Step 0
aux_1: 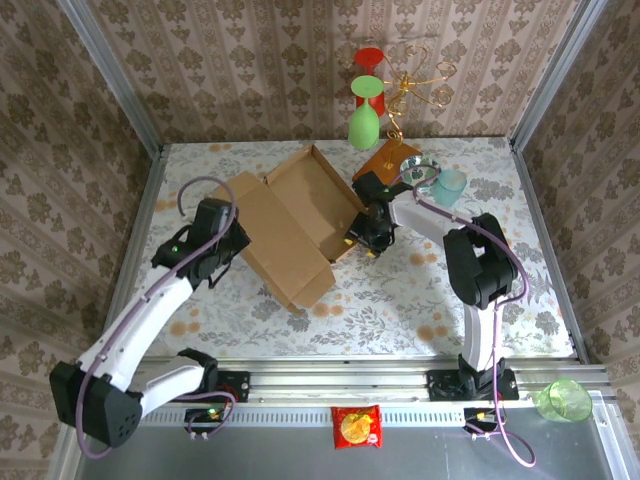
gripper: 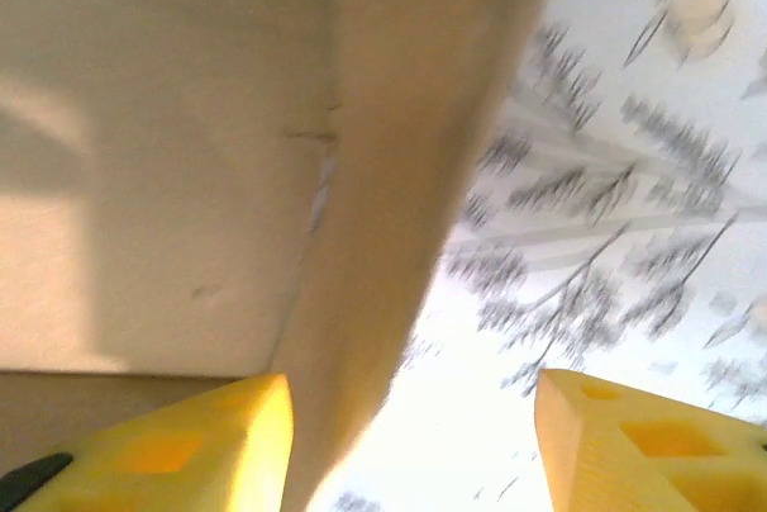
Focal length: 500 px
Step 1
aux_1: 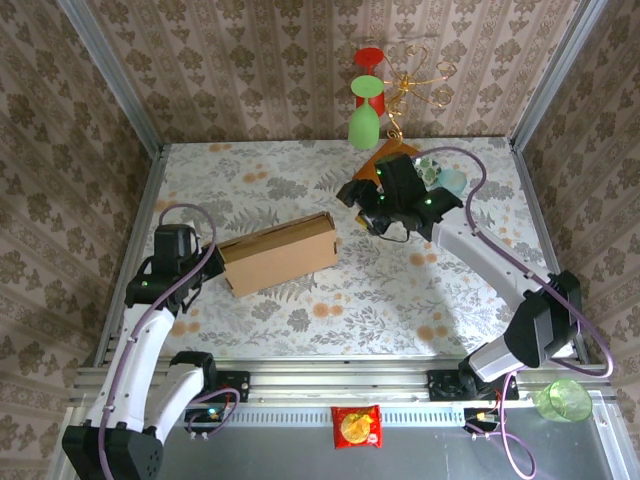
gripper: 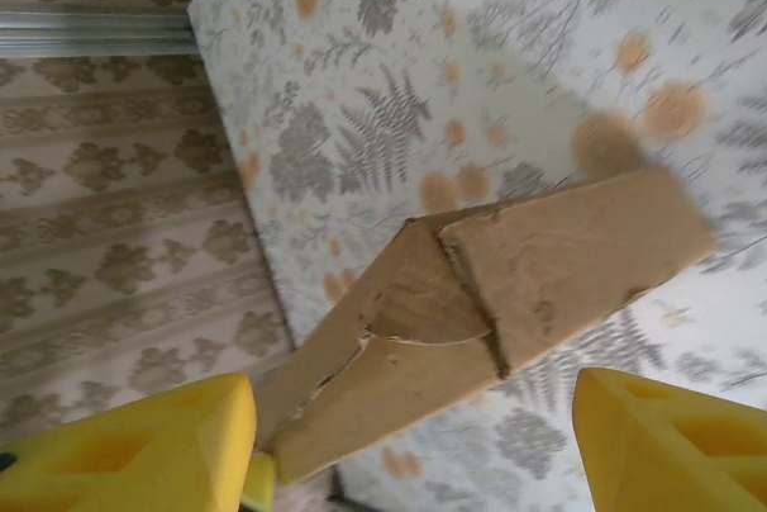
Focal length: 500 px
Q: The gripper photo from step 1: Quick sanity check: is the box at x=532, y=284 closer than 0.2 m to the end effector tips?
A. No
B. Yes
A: B.
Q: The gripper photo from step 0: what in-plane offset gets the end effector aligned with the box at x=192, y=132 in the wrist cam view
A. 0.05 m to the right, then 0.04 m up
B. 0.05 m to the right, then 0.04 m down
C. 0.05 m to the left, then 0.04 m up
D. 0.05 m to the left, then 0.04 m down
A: C.
